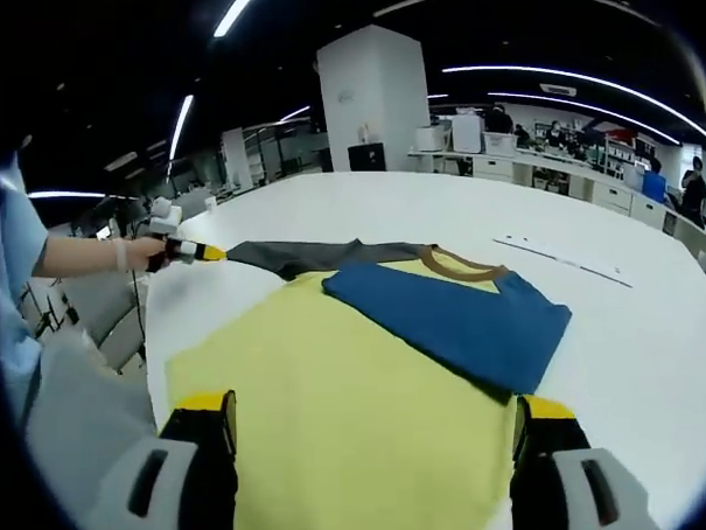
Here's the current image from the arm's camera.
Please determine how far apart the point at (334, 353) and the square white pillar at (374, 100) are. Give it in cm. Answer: Roughly 291.7 centimeters.
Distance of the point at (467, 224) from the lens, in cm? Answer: Roughly 46.9 centimeters.
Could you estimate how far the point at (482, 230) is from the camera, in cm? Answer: Roughly 43.6 centimeters.
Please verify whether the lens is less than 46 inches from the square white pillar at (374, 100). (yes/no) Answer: No.
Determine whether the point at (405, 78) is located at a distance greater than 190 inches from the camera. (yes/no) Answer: No.
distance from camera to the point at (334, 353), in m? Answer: Roughly 0.232 meters.
